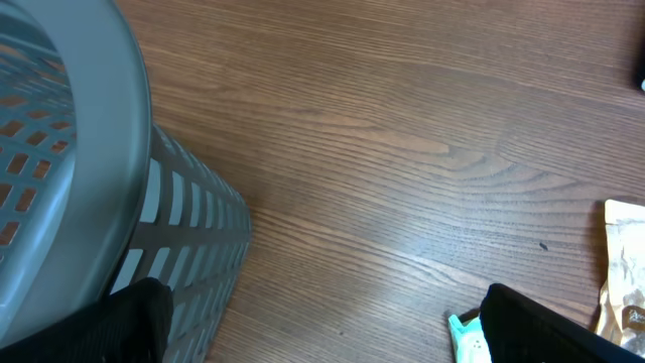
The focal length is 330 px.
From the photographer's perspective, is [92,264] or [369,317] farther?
[369,317]

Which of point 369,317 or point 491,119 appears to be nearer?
point 369,317

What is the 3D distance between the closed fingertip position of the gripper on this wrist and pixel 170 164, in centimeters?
9.4

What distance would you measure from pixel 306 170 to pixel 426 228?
0.464 feet

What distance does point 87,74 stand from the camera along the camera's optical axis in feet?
0.288

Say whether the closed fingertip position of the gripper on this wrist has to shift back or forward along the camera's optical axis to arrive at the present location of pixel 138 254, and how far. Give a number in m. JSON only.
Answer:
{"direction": "forward", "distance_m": 0.027}

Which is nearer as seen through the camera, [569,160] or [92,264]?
[92,264]

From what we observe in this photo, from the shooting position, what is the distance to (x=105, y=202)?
0.081 m

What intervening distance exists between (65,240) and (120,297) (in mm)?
20

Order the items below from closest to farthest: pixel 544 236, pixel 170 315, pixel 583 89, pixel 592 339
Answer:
pixel 592 339, pixel 170 315, pixel 544 236, pixel 583 89

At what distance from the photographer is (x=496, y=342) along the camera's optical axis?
0.292 feet

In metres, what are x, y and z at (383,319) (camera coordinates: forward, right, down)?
(0.328, 0.060, 0.137)

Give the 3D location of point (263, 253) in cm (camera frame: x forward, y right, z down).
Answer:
(35.1, -6.5, 7.6)

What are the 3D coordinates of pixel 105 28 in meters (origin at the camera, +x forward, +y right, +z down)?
(0.090, -0.061, -0.043)

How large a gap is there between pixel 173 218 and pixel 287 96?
0.864 feet

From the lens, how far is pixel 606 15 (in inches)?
14.30

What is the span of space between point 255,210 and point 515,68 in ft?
1.080

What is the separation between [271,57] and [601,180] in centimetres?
38.2

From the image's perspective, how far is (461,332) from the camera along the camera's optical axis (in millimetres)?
302

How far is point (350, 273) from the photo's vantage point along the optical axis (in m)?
0.339

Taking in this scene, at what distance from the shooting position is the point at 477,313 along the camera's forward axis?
12.60 inches

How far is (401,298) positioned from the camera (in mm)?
330

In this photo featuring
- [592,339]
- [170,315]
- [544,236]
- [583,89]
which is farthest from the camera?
[583,89]

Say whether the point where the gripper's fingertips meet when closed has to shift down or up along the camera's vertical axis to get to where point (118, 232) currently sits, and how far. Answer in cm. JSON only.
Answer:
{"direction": "up", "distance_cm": 2.1}

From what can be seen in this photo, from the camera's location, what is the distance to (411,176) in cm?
35.1

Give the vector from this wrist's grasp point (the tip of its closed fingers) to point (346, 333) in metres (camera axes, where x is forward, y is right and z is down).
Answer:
(0.234, 0.023, 0.119)

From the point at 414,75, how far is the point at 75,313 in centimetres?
37.0
